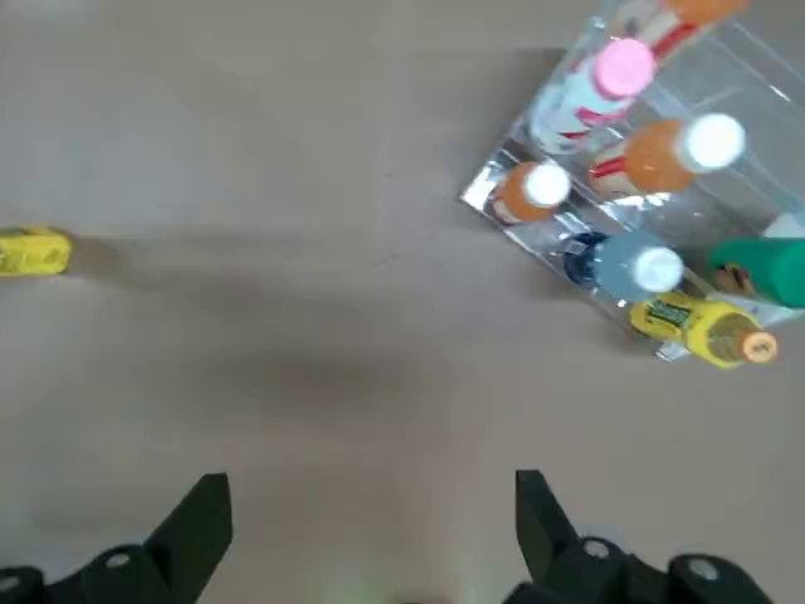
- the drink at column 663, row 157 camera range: 38.0 centimetres.
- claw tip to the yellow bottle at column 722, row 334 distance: 44.7 centimetres.
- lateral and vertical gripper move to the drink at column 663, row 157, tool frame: Right by 21.1 centimetres, up by 14.2 centimetres.
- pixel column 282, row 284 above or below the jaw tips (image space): Above.
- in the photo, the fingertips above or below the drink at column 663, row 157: Below.
